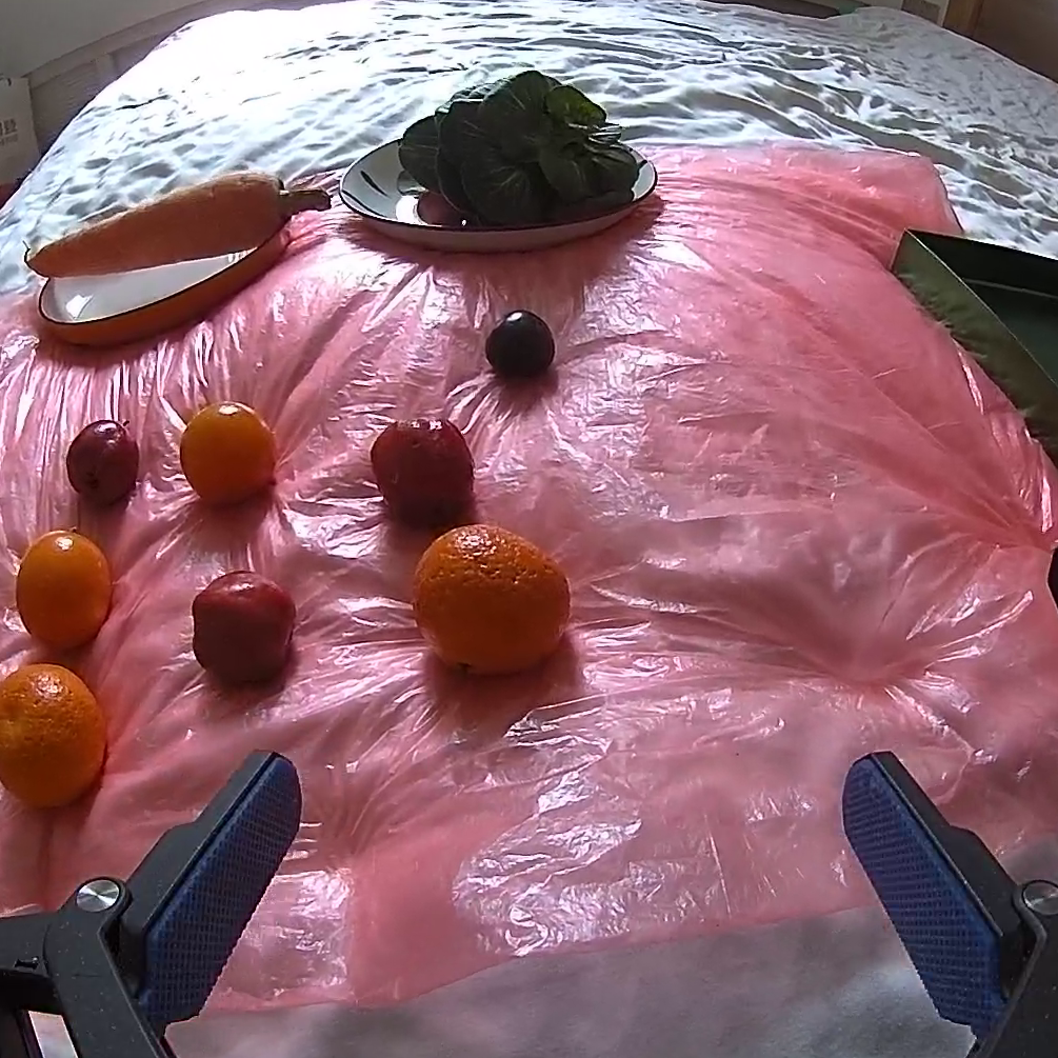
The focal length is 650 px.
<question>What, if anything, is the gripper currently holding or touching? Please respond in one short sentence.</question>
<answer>The gripper is not holding any object.</answer>
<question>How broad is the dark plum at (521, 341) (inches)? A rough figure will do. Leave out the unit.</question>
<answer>1</answer>
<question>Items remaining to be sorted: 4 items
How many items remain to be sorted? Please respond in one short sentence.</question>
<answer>There are 4 items remaining to be sorted.</answer>
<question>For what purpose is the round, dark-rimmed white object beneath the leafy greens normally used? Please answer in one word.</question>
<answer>Serving</answer>
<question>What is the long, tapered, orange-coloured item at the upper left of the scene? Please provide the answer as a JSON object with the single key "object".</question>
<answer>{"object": "carrot"}</answer>
